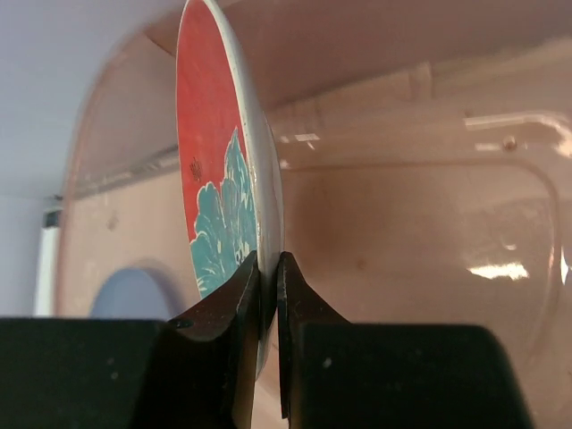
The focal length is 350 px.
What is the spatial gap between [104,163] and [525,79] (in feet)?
1.763

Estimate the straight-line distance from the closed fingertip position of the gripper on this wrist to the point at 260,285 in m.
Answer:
0.028

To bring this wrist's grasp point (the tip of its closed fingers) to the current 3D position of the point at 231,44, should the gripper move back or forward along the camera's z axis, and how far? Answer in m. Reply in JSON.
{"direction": "back", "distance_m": 0.021}

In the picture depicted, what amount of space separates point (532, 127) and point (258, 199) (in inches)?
8.87

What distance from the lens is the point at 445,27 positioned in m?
0.243

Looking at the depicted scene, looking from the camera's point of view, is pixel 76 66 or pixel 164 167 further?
pixel 164 167

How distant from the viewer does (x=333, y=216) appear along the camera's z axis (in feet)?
1.064

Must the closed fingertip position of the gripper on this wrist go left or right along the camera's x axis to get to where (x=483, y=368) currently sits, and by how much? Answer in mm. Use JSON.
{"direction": "right", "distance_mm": 24}

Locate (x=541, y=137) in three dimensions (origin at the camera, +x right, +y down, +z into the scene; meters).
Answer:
(0.176, -0.057, 0.239)

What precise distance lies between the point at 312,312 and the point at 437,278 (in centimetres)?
21.3

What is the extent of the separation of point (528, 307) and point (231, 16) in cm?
27.5

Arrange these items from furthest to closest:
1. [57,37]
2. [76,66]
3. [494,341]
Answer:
1. [76,66]
2. [57,37]
3. [494,341]

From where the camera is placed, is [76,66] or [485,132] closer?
[485,132]

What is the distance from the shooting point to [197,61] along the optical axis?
0.661 ft

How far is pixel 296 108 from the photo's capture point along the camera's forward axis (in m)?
0.369

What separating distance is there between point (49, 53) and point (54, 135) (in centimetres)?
18.8

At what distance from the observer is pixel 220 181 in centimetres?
21.6

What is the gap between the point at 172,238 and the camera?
1.494ft

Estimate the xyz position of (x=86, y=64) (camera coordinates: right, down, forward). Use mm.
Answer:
(-173, -134, 299)

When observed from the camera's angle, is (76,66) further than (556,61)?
Yes

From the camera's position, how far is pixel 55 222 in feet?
2.204

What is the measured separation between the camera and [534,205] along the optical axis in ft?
0.773

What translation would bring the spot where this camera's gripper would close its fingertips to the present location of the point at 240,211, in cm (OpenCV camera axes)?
(-1.9, -2.1, 4.3)

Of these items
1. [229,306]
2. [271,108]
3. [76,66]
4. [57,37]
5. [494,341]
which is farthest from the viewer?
[271,108]

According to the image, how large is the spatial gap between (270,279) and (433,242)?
188 mm

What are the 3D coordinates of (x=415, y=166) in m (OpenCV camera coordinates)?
(0.106, -0.044, 0.286)

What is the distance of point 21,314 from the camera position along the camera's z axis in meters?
0.684
